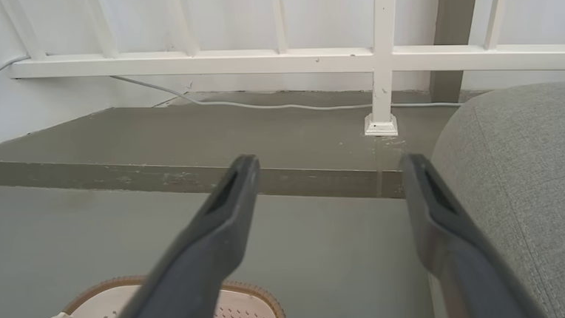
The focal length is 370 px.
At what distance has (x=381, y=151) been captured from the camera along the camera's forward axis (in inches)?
29.25

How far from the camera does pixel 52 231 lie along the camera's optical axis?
0.792 meters

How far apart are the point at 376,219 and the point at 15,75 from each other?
90.2 centimetres

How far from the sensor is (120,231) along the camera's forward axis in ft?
2.512

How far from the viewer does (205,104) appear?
100.5cm

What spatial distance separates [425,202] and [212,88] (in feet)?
3.426

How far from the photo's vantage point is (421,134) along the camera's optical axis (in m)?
0.771

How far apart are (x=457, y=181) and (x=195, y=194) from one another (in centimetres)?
59.5

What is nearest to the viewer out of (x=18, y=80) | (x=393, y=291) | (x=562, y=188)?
(x=562, y=188)

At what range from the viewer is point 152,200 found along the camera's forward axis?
2.714 ft

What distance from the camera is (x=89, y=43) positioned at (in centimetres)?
94.9

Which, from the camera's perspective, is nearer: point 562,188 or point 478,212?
point 562,188

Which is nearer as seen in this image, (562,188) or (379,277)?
(562,188)

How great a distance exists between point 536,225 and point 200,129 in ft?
2.521

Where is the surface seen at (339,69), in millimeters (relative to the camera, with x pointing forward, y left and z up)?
(723, -117, 184)

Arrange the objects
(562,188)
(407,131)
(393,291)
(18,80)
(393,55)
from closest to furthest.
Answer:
1. (562,188)
2. (393,291)
3. (393,55)
4. (407,131)
5. (18,80)

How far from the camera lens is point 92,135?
94.4 cm

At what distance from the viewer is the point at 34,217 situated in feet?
2.746

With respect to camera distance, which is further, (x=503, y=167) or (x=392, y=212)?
(x=392, y=212)

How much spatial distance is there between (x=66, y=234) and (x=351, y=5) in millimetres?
827

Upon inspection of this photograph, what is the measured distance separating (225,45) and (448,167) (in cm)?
78.8

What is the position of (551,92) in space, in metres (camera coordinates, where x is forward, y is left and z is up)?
(0.360, -0.293, 0.072)

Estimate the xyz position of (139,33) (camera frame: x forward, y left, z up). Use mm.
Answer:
(1019, 396, 350)
